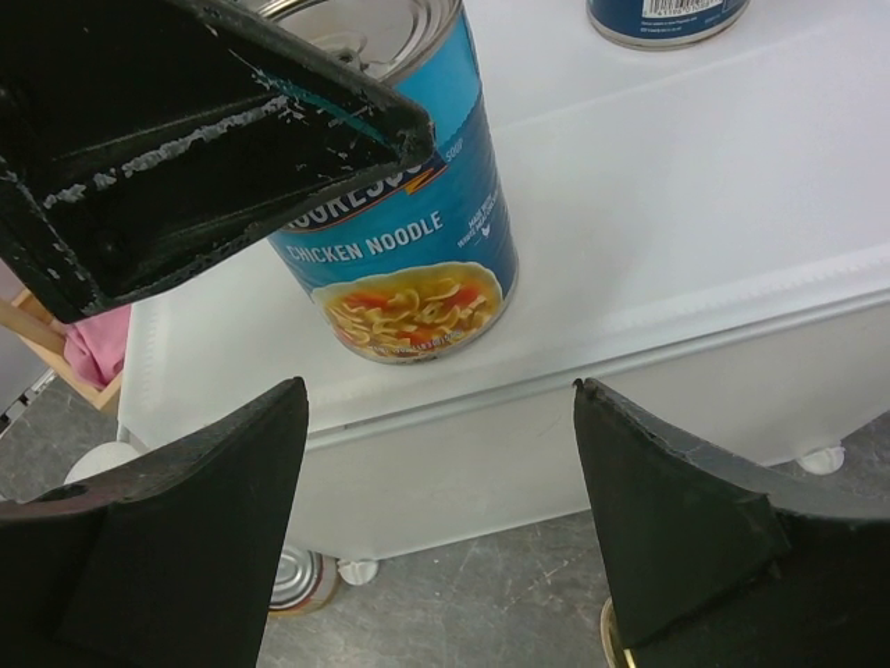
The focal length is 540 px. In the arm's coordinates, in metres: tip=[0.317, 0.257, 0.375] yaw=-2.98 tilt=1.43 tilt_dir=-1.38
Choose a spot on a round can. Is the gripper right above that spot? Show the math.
Round can: pixel (637, 24)
Going straight down, the gripper lands at: (526, 571)
Offset right in the image ≈ 0.095 m
Offset up in the image ≈ 0.212 m
Image right, in the arm's axes = (cos(yaw), sin(yaw)) = (cos(-2.98), sin(-2.98)) = (-0.987, -0.161)
Image up, in the arm's axes = (-sin(yaw), cos(yaw)) = (0.161, -0.987)
Move = offset right × image right + offset up × image up = 0.095 × (-0.987, -0.161) + 0.212 × (0.161, -0.987) = (-0.060, -0.225) m
Target = tip + move = (0.317, 0.257) + (-0.060, -0.225) = (0.257, 0.032) m
Length of the move = √((-0.060)² + (-0.225)²) = 0.233 m
Lined up (within 0.02 m)? 0.233 ≥ 0.02, so no
